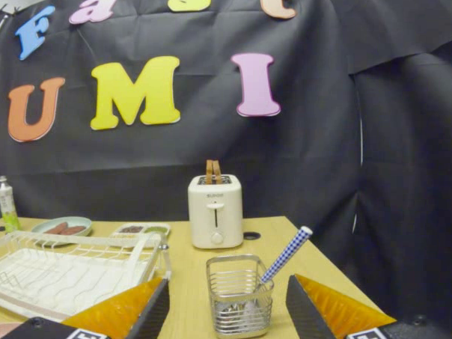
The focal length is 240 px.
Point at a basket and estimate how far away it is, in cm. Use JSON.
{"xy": [238, 297], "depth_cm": 23.4}
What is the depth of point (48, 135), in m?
0.737
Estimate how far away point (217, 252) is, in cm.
52.2
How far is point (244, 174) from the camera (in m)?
0.872
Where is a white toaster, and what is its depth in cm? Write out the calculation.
Location: (215, 211)
Edge pixels: (188, 213), (241, 210)
Size in pixels = sqrt((241 - 188)**2 + (213 - 210)**2) = 53 px
Real size ~ 11.8 cm
Distance = focal length * real size / size in pixels = 240 * 11.8 / 53 = 53.4 cm
